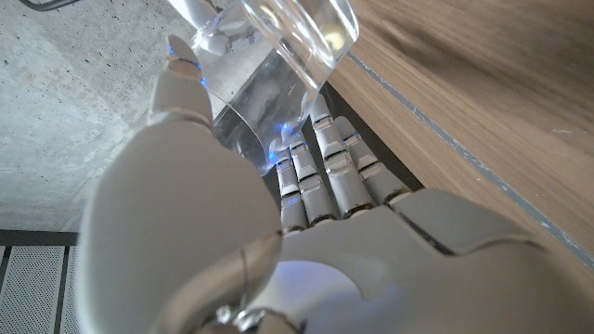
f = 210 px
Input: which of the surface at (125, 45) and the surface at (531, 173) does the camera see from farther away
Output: surface at (125, 45)
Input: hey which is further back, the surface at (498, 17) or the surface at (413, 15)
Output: surface at (413, 15)
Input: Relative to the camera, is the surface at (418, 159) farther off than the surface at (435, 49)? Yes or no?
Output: yes
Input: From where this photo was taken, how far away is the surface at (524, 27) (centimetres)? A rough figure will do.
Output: 10
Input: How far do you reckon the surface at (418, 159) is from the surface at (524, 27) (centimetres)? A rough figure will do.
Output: 30
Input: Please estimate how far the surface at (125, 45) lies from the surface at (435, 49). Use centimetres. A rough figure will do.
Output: 96
